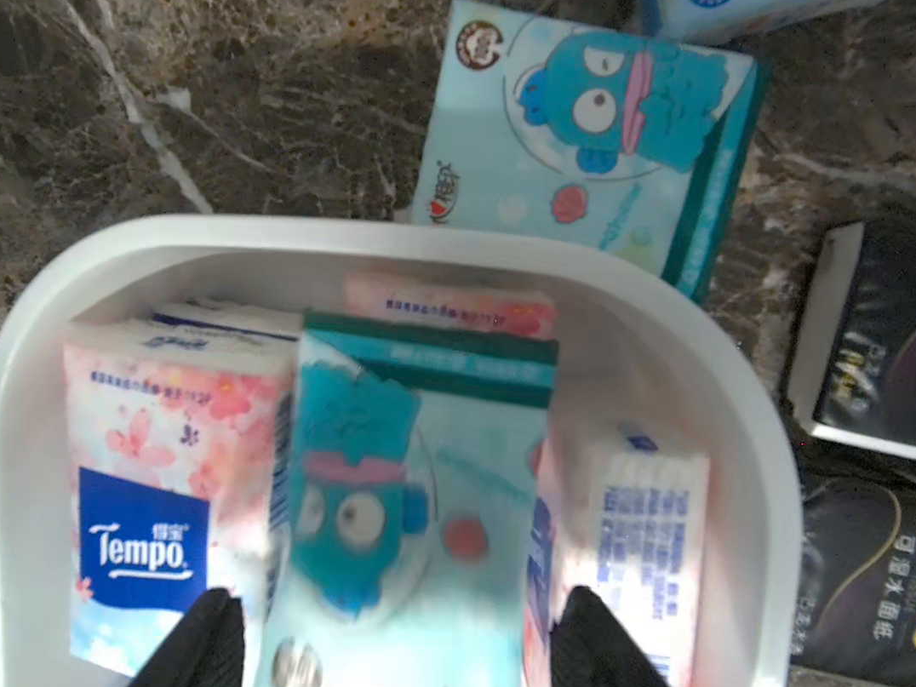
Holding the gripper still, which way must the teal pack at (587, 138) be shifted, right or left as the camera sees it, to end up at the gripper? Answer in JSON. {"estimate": "left"}
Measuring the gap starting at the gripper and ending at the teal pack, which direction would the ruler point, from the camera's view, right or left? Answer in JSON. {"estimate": "right"}
